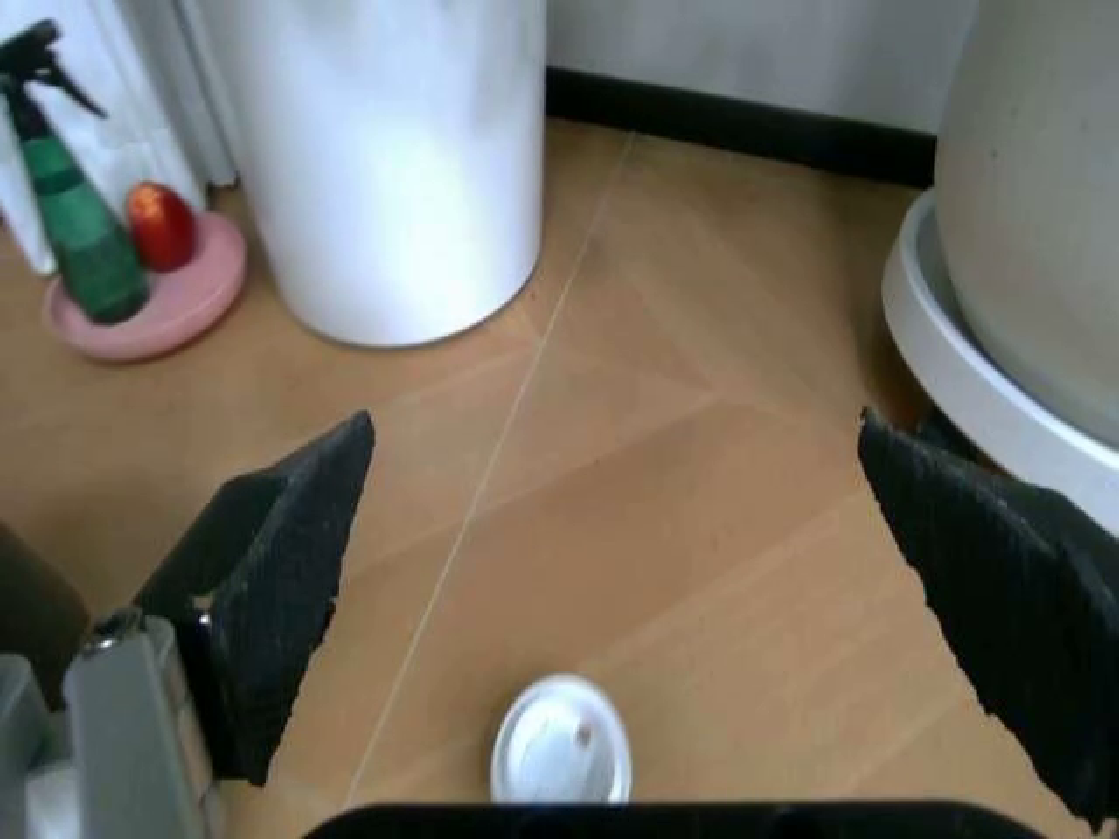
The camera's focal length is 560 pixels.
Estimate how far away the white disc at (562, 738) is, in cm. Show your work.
Actual size ≈ 9.7 cm
Edge pixels: (495, 738), (626, 738)
Apparent size = 626 - 495 = 131 px
Depth = focal length · actual size / apparent size = 560 · 9.7 / 131 = 41.5 cm
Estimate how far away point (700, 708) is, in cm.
43.8
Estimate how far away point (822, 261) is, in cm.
75.6
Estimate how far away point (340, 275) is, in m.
0.61
